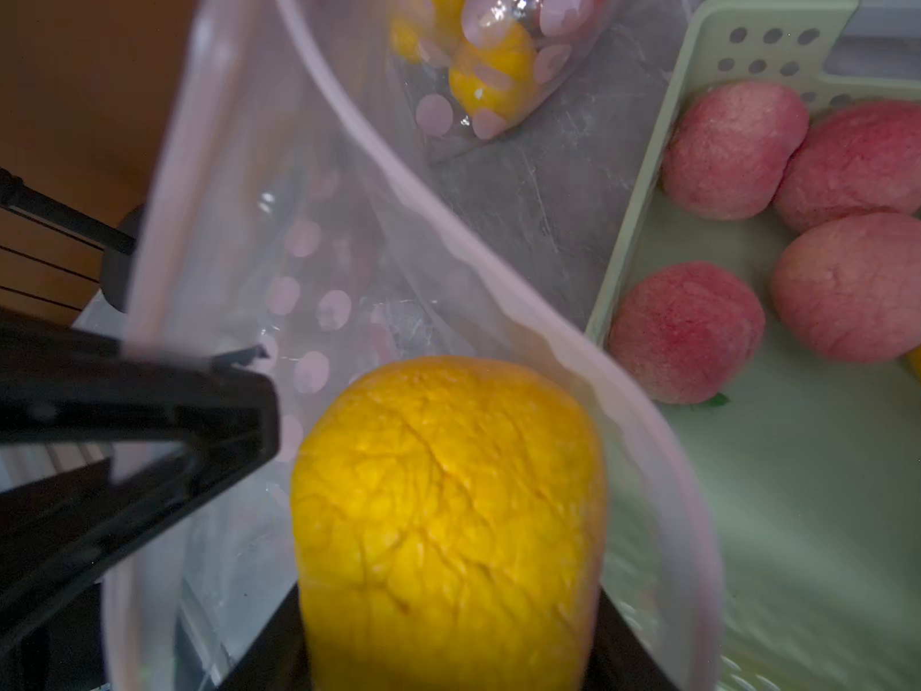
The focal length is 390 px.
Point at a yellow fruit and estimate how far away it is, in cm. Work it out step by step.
Location: (449, 478)
Endpoints: (293, 524), (605, 522)
Apparent size = sqrt((605 - 293)^2 + (524 - 522)^2) = 312 px
Physical size ≈ 5.4 cm
Distance from the camera = focal length * physical size / apparent size = 390 * 5.4 / 312 = 6.8 cm
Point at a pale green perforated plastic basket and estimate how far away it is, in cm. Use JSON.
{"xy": [856, 485], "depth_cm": 19.4}
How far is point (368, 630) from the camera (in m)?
0.058
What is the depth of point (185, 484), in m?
0.068
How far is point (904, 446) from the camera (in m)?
0.192
